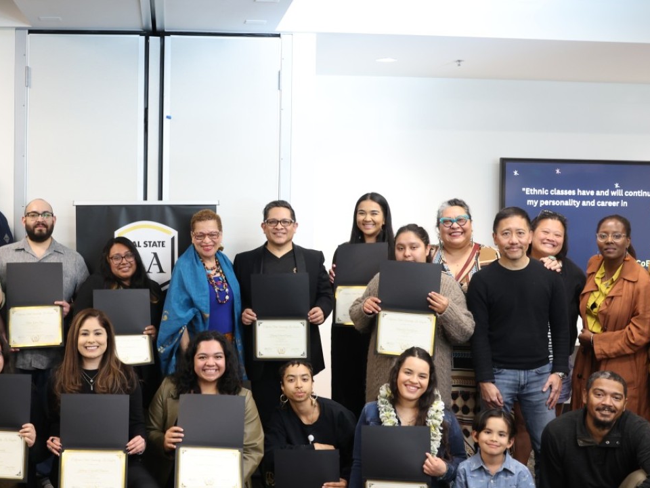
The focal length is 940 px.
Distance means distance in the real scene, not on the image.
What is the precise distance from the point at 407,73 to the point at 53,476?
4.16 meters

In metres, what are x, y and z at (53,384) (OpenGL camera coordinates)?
(-1.15, -0.60, -3.88)

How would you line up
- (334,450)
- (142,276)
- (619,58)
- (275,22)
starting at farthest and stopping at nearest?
(619,58) → (275,22) → (142,276) → (334,450)

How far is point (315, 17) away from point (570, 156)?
8.55 ft

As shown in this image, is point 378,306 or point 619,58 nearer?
point 378,306

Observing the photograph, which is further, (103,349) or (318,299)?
(318,299)

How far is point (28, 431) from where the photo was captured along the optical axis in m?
3.64

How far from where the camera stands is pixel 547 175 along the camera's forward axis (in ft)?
23.5

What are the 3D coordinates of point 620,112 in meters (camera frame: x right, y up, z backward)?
(2.19, 0.99, -7.37)

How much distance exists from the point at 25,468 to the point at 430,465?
1601 millimetres

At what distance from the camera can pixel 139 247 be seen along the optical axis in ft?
16.8

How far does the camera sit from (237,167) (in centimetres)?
549

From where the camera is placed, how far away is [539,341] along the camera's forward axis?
169 inches

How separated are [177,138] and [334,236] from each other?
1918mm

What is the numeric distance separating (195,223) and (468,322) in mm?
1388

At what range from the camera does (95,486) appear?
3.62 m

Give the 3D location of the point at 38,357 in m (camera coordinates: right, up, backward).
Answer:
(-1.34, -0.53, -4.28)

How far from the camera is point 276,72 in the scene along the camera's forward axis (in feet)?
18.1

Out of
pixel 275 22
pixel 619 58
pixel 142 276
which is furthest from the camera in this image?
pixel 619 58

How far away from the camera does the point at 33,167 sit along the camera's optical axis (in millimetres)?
5299

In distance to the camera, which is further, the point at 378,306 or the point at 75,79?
the point at 75,79

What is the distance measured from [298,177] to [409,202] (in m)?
1.71

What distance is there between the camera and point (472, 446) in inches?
176
